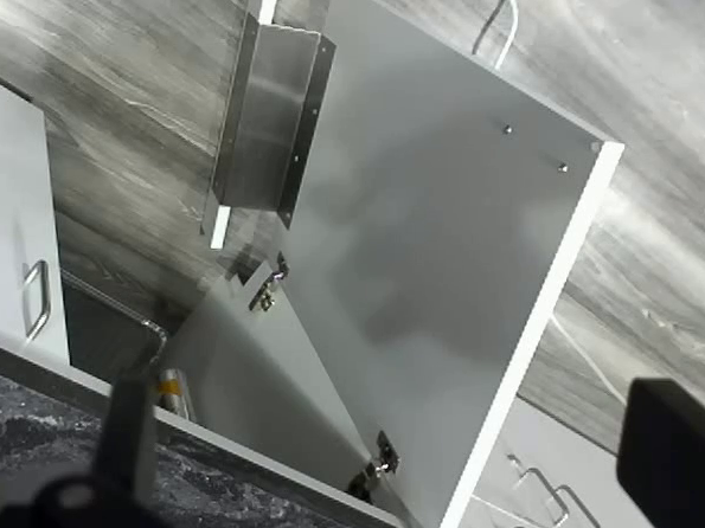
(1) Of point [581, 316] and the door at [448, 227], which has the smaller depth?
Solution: the door at [448, 227]
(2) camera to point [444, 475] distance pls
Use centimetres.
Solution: 90.3 centimetres
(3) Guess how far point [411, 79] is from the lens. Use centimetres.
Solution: 107.5 centimetres
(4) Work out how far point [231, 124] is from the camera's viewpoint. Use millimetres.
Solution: 1424 millimetres
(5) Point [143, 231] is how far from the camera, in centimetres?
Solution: 152.7 centimetres
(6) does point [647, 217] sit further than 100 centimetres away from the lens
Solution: yes
